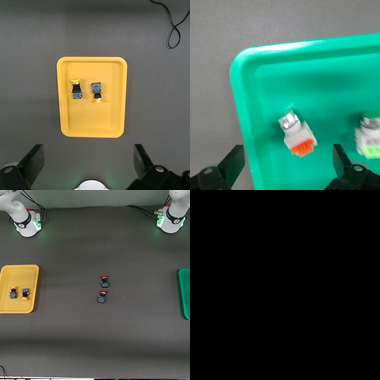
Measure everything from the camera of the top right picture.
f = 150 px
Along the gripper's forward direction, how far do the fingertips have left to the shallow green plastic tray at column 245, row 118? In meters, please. roughly 0.047 m
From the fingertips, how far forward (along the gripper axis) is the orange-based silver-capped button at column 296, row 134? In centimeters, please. roughly 4.9 cm
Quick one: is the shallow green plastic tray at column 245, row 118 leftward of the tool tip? yes
